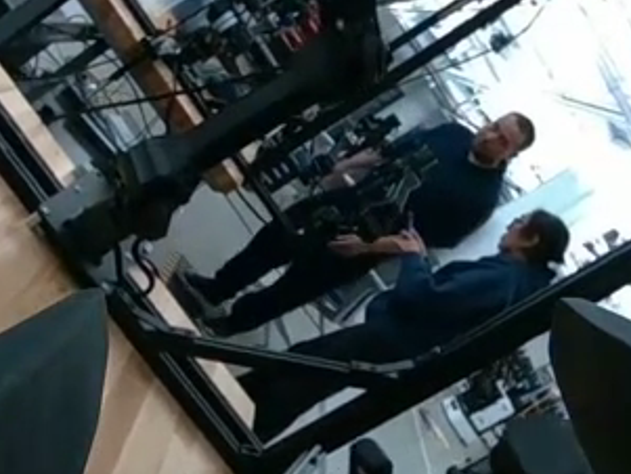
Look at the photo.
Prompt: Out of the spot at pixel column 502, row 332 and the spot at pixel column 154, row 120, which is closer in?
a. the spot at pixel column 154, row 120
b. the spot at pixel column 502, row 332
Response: b

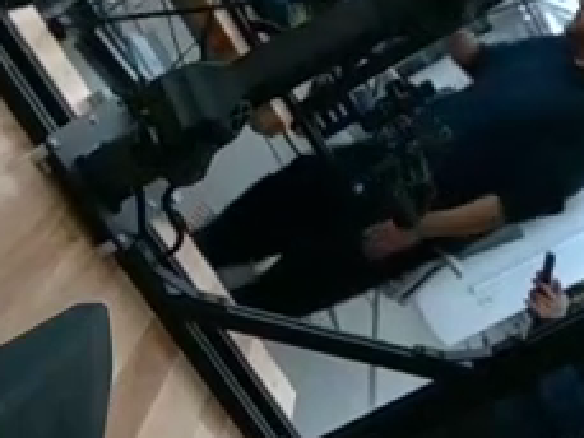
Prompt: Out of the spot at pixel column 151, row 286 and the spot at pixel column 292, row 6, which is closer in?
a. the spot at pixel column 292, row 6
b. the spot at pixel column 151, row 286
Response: b

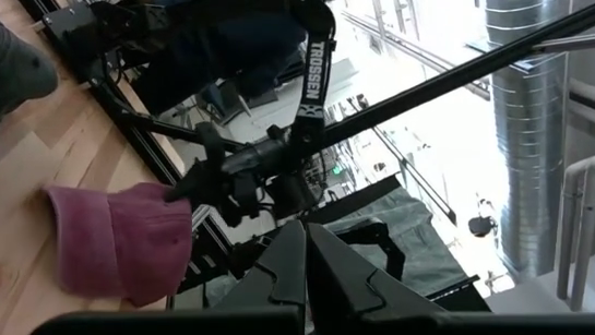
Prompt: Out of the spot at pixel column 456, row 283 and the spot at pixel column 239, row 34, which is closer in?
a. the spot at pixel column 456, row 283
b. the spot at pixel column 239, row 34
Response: b

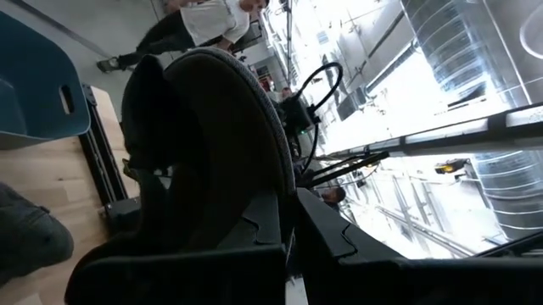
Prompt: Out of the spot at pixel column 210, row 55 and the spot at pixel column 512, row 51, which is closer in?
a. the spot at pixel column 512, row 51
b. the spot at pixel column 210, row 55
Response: b

